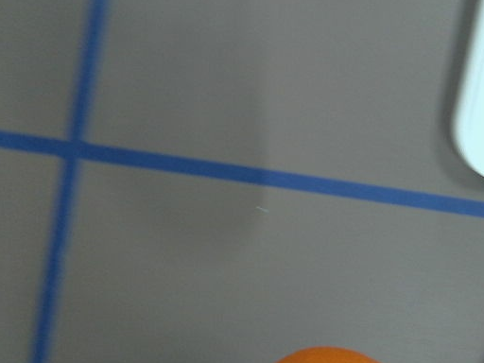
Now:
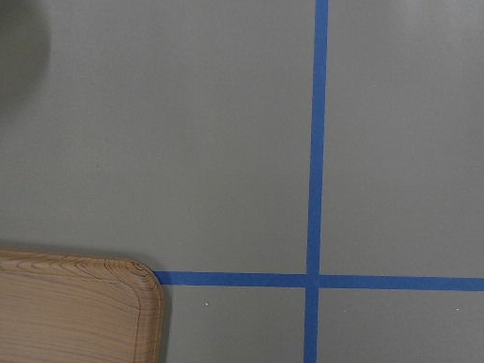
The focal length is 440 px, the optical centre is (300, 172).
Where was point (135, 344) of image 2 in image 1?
out of view
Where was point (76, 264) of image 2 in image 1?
out of view
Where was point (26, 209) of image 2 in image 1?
out of view
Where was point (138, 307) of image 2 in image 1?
out of view
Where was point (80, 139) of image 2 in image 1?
out of view
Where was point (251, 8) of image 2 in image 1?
out of view
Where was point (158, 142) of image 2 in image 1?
out of view
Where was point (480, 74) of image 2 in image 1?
out of view
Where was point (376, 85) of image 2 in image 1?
out of view
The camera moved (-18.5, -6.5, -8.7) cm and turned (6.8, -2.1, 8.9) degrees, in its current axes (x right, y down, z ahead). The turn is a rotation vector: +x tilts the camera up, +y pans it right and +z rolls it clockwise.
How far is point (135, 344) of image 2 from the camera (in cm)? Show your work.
In image 1: out of view, so can't triangulate
Estimated depth ≈ 31.1 cm
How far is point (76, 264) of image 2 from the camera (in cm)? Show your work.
In image 1: out of view, so can't triangulate
Estimated depth ≈ 31.2 cm
